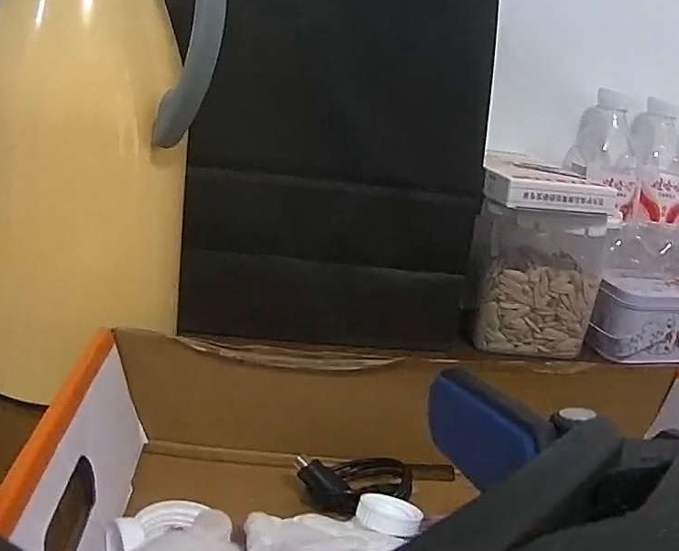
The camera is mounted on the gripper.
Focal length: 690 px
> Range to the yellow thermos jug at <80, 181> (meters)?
0.348 meters.
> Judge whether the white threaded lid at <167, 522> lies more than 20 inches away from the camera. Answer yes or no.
No.
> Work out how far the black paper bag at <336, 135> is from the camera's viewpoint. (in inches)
20.0 inches.
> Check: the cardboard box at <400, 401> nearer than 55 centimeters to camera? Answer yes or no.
Yes.
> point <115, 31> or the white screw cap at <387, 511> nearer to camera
The white screw cap at <387, 511>.
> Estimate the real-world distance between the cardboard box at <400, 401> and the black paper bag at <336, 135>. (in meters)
0.234 meters.
